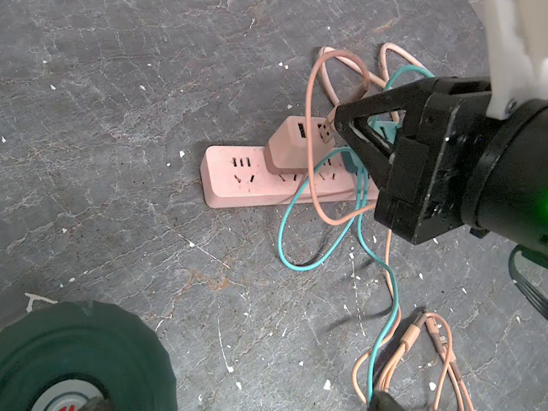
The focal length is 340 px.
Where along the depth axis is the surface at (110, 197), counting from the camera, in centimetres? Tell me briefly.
About 25.6 centimetres.
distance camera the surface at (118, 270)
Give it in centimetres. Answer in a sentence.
It's 23.8 centimetres away.
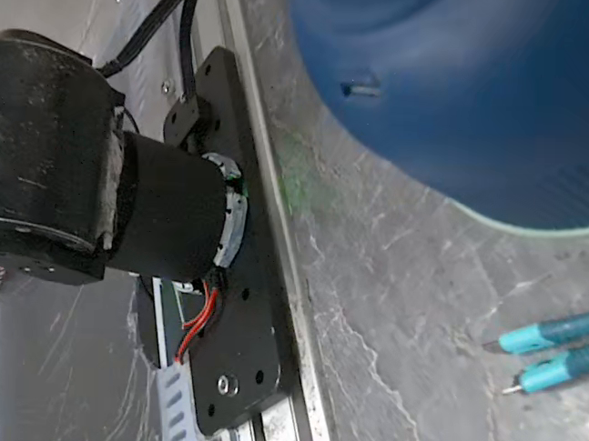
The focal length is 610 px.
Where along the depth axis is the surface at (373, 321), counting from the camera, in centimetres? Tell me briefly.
About 23.9 centimetres.
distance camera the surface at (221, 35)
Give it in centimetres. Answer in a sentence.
It's 38.0 centimetres away.
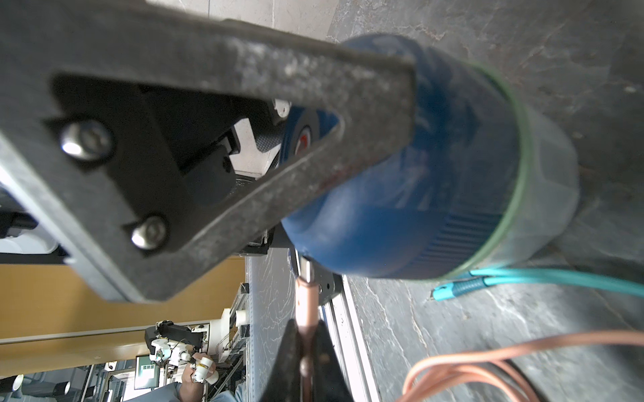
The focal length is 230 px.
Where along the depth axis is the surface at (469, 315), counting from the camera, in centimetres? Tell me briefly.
About 13.2 centimetres.
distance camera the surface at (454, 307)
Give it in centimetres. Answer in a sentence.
It's 14.0 centimetres away.
